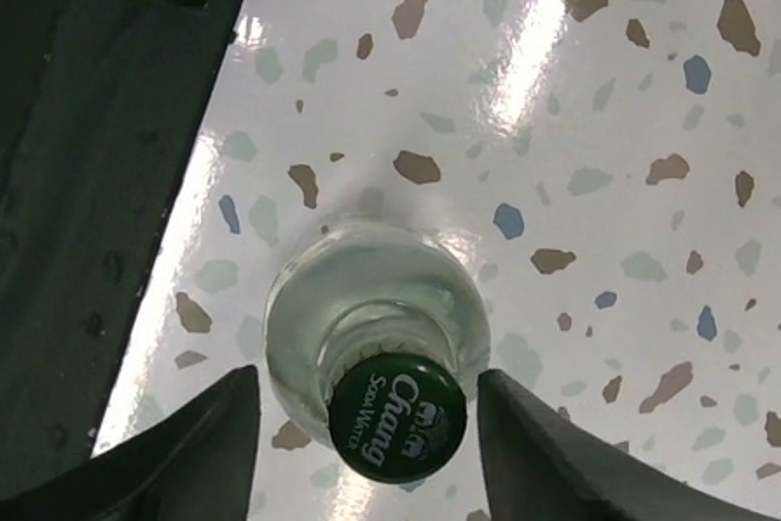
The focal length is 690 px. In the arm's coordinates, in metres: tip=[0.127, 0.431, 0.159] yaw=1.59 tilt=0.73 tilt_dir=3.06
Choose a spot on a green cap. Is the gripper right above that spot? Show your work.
Green cap: pixel (399, 408)
Where the gripper would land: (365, 383)
Error right in the image ~ 0.005 m
Error up in the image ~ 0.001 m
Image right, in the arm's axes = (cos(yaw), sin(yaw)) = (cos(1.59), sin(1.59)) = (-0.019, 1.000)
Image up, in the arm's axes = (-sin(yaw), cos(yaw)) = (-1.000, -0.019)
Move = error right * image right + error up * image up = 0.005 * (-0.019, 1.000) + 0.001 * (-1.000, -0.019) = (-0.001, 0.005) m
New position = tip + move = (0.127, 0.431) + (-0.001, 0.005) = (0.126, 0.436) m
Distance to move = sqrt((-0.001)**2 + 0.005**2) = 0.005 m
Lined up (within 0.02 m)? 0.005 < 0.02, so yes
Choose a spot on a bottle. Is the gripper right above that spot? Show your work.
Bottle: pixel (376, 315)
Where the gripper would land: (365, 383)
Error right in the image ~ 0.002 m
Error up in the image ~ 0.014 m
Image right, in the arm's axes = (cos(yaw), sin(yaw)) = (cos(1.59), sin(1.59)) = (-0.019, 1.000)
Image up, in the arm's axes = (-sin(yaw), cos(yaw)) = (-1.000, -0.019)
Move = error right * image right + error up * image up = 0.002 * (-0.019, 1.000) + 0.014 * (-1.000, -0.019) = (-0.014, 0.002) m
New position = tip + move = (0.127, 0.431) + (-0.014, 0.002) = (0.113, 0.433) m
Distance to move = sqrt((-0.014)**2 + 0.002**2) = 0.014 m
Lined up (within 0.02 m)? 0.014 < 0.02, so yes
